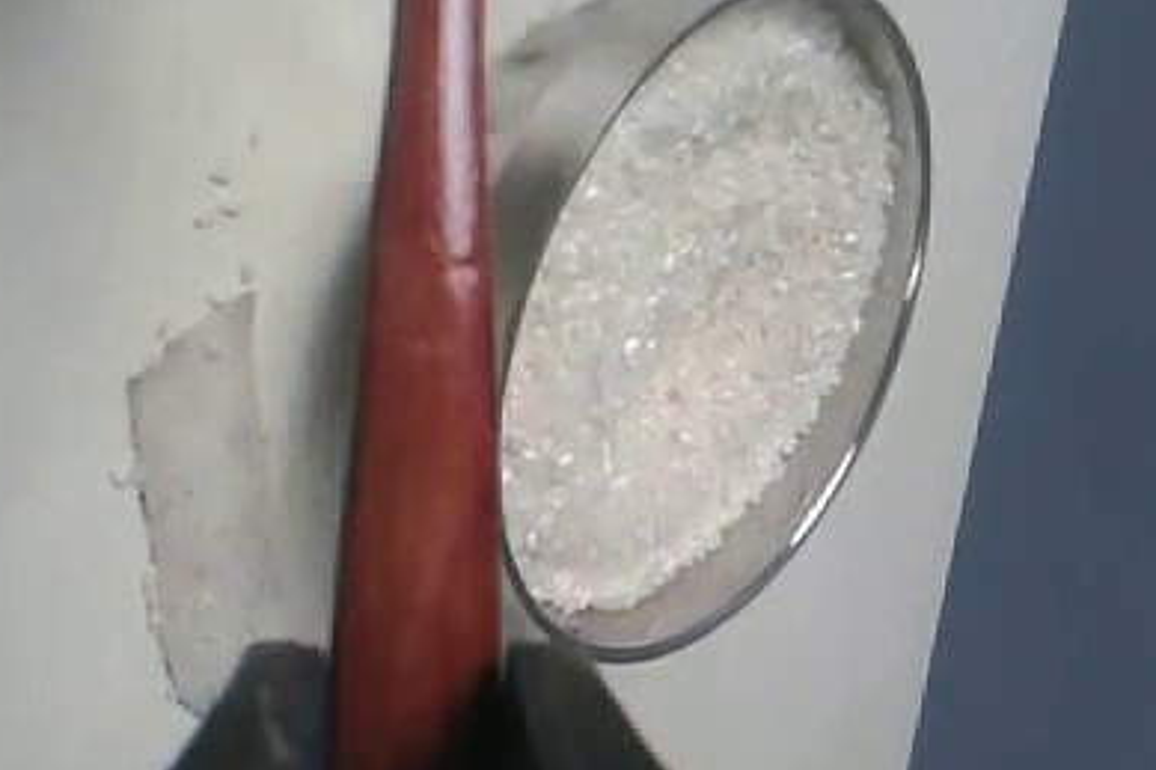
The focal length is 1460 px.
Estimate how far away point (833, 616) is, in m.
0.51
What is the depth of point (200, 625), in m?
0.30
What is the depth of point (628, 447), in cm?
28.9
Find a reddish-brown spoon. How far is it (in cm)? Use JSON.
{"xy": [420, 619], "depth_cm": 10.9}
